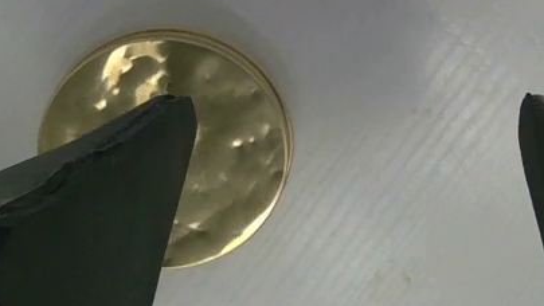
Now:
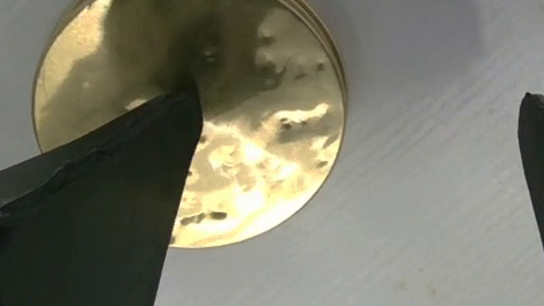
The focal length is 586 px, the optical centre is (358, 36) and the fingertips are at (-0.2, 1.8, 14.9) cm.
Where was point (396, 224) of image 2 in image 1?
[358, 222]
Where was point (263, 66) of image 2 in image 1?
[209, 103]
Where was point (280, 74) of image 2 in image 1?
[224, 108]
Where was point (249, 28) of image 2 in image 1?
[192, 75]
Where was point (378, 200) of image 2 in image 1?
[337, 204]
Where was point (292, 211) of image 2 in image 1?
[260, 222]
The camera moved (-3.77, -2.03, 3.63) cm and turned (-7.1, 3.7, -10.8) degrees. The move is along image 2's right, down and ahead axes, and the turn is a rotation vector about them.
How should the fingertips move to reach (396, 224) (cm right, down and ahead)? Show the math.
In image 1: (358, 222)
Lens distortion: small
With the camera's turn undone = (358, 222) rotated by (7.1, -3.7, 10.8) degrees = (294, 139)
Parallax in x = 294 - 396 = -102 px
Pixels from centre = 294 - 358 = -64 px
Depth = (focal length · move right - pixels from centre · move ahead) / parallax = (586 · (-3.77) - (-64) · 3.63) / (-102) = (-2209.22 - (-232.32)) / (-102) = -1976.9 / (-102) = 19.4 cm
Right of the camera = (x - centre x) · depth / focal length = (396 - 358) · 19.4 / 586 = 1.3 cm
Down from the camera = (y - centre y) · depth / focal length = (224 - 36) · 19.4 / 586 = 6.2 cm
Offset = (right, down, depth) - fingertips = (1.3, 6.2, 19.4) - (-0.2, 1.8, 14.9) = (1.5, 4.4, 4.5) cm
Between the fingers? no
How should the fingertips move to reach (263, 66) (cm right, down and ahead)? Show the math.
In image 1: (209, 103)
Lens distortion: small
With the camera's turn undone = (209, 103) rotated by (7.1, -3.7, 10.8) degrees = (165, -2)
Parallax in x = 165 - 263 = -98 px
Pixels from centre = 165 - 358 = -193 px
Depth = (focal length · move right - pixels from centre · move ahead) / parallax = (586 · (-3.77) - (-193) · 3.63) / (-98) = (-2209.22 - (-700.59)) / (-98) = -1508.63 / (-98) = 15.4 cm
Right of the camera = (x - centre x) · depth / focal length = (263 - 358) · 15.4 / 586 = -2.5 cm
Down from the camera = (y - centre y) · depth / focal length = (66 - 36) · 15.4 / 586 = 0.8 cm
Offset = (right, down, depth) - fingertips = (-2.5, 0.8, 15.4) - (-0.2, 1.8, 14.9) = (-2.3, -1.0, 0.5) cm
Between the fingers? maybe
